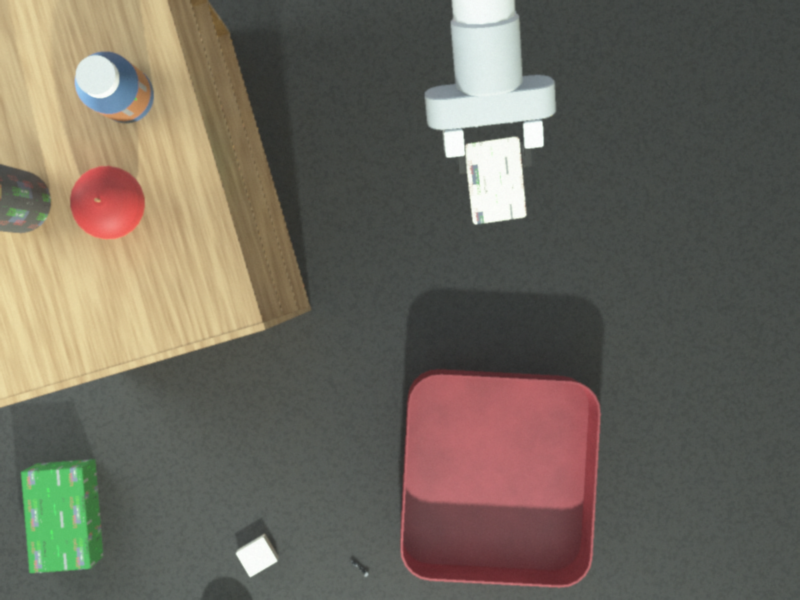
[request] Range to the card at (495, 180)? Report lengths in feet. No need to be exact.
[reply] 4
[request] Say which is more distant from the camera: the block at (257, 555) or the spot at pixel (189, 268).
[reply] block at (257, 555)
[request] How far does the camera sit from the bottle at (114, 87)? Report lengths in feet. No need to be exact.
[reply] 3
[request] The bin at (499, 478): more than 2 feet from the lens or not?
[reply] yes
[request] Depth reading at the spot at pixel (480, 132)? Report lengths in feet. No need to be exact.
[reply] 5
[request] Estimate depth: the spot at pixel (488, 543). Report lengths in feet. No need to be exact.
[reply] 5
[request] Tell me the distance from the viewpoint to the spot at pixel (26, 516). Report lengths in feet. No need to be exact.
[reply] 5
[request] Estimate how far the bin at (499, 478) lies from the block at (257, 555) in the physical scene. Report lengths in feet. No need to be exact.
[reply] 1
